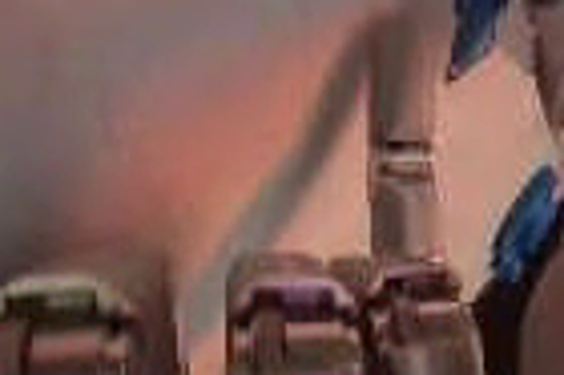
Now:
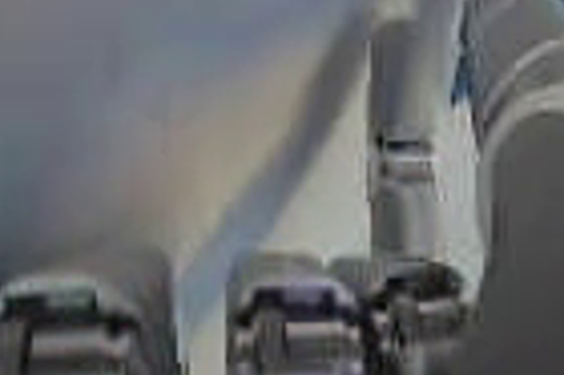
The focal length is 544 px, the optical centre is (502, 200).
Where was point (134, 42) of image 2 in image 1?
[78, 19]
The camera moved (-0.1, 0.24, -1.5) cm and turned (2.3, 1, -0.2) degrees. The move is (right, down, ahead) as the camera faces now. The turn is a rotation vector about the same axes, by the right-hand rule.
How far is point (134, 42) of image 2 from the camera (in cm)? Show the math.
Same point in image 1: (78, 19)
Lens distortion: too large to triangulate
Depth ≈ 7.8 cm
